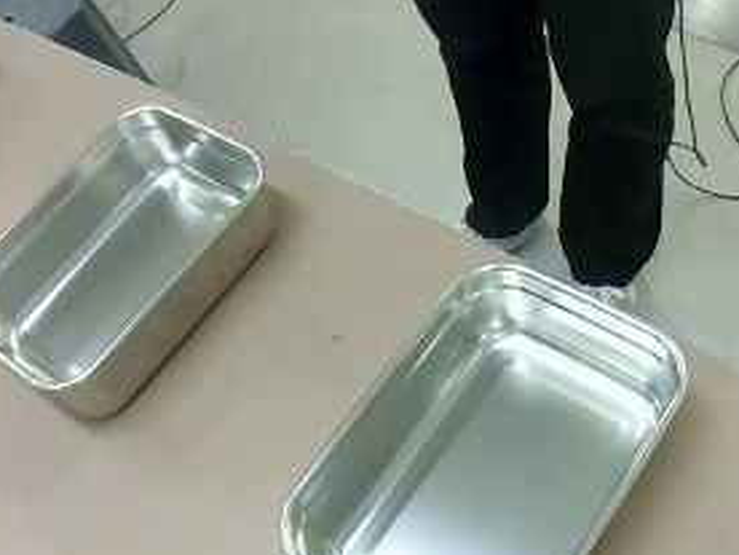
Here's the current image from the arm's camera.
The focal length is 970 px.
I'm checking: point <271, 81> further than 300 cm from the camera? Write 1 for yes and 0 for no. 0
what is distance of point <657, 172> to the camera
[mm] 1301 mm
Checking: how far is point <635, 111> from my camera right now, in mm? 1163 mm
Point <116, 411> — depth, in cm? 54.3 cm
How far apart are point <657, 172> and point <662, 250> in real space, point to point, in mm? 316 mm
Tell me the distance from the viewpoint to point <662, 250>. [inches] 62.4 in
